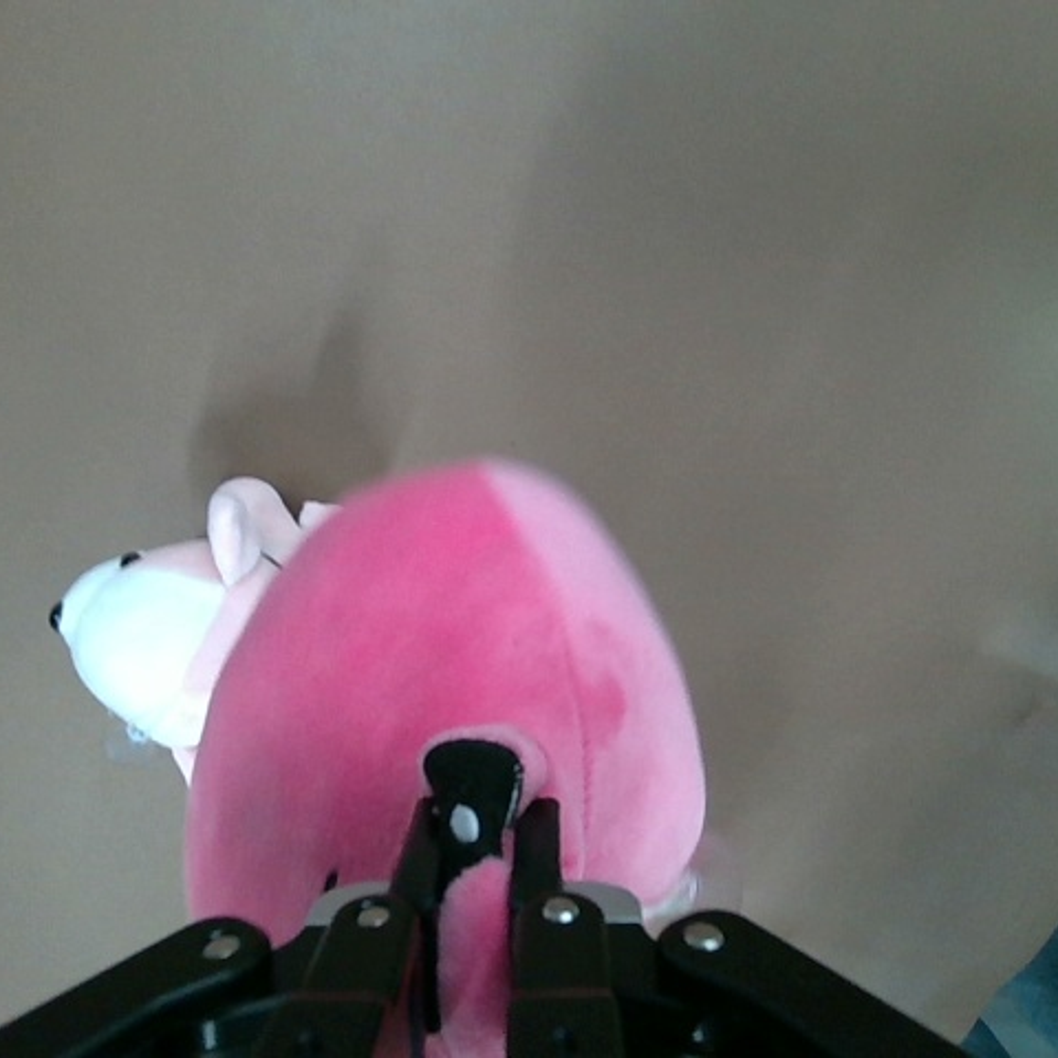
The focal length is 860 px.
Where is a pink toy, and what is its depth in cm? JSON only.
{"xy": [461, 605], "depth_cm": 18.3}
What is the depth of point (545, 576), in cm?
19.0
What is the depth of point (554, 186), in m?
0.497
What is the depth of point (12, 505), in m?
0.529
